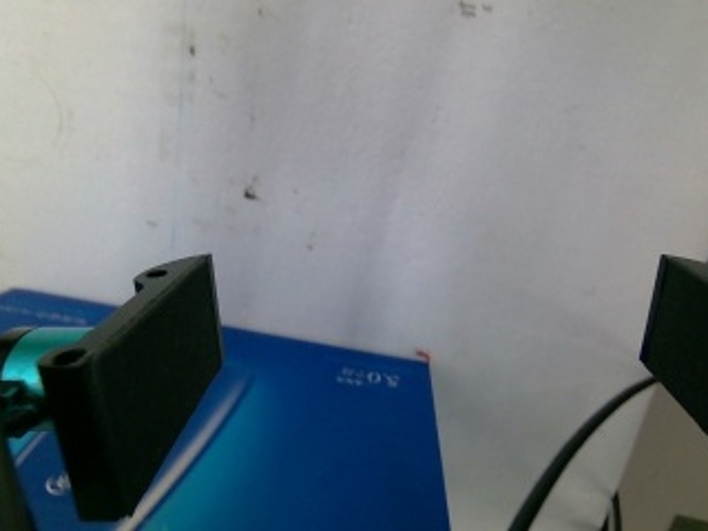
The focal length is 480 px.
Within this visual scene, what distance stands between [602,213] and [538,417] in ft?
0.43

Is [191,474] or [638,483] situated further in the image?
[638,483]

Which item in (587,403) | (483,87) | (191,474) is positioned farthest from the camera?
(587,403)

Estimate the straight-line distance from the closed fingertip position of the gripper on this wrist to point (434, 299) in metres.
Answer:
0.16

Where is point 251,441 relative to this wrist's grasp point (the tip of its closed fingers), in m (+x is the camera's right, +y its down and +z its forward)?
(-0.059, 0.063, 0.084)

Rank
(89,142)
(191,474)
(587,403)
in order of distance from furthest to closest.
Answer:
(587,403), (89,142), (191,474)

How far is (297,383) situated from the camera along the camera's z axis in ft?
0.79

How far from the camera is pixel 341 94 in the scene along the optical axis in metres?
0.24

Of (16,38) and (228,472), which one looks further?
(16,38)

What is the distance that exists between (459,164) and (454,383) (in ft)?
0.43

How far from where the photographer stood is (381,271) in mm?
271

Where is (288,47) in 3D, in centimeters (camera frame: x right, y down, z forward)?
(-3.2, -10.8, 24.0)

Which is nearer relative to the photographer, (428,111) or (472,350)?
(428,111)

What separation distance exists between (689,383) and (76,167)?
0.29 metres

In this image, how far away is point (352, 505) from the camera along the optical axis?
0.568 ft

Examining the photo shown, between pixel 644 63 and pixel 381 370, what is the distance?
209mm

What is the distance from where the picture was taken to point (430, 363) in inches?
11.25

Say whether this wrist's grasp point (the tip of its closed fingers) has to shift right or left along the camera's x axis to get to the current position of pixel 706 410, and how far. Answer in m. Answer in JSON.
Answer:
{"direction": "right", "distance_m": 0.045}

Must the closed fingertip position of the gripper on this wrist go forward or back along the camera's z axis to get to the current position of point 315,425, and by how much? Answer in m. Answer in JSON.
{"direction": "forward", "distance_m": 0.099}

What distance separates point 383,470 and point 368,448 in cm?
1.3

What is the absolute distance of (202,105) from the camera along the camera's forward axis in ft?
0.83

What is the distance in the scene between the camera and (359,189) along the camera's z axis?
25.8 cm

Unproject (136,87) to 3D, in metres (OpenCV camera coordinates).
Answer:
(-0.110, -0.091, 0.252)

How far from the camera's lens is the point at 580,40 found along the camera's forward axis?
22.8 centimetres

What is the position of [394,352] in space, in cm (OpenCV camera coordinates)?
(2.5, 5.2, 28.5)

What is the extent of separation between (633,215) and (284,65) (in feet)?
0.66

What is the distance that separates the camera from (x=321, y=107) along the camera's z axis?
24.7 cm
